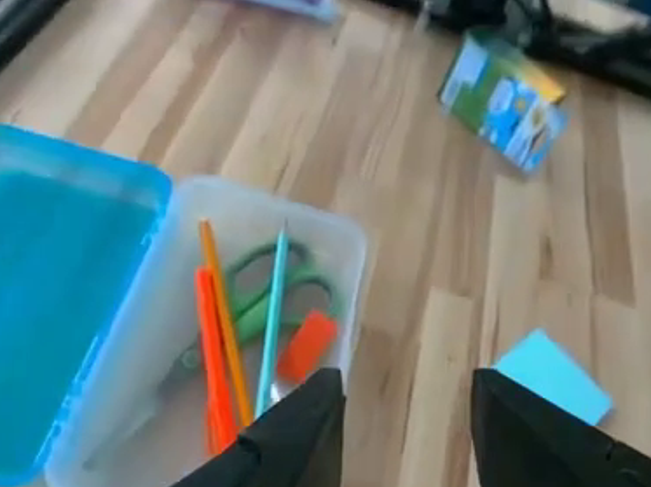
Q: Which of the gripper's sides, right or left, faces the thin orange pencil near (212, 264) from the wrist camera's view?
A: left
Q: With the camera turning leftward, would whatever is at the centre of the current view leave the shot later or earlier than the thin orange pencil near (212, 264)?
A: earlier
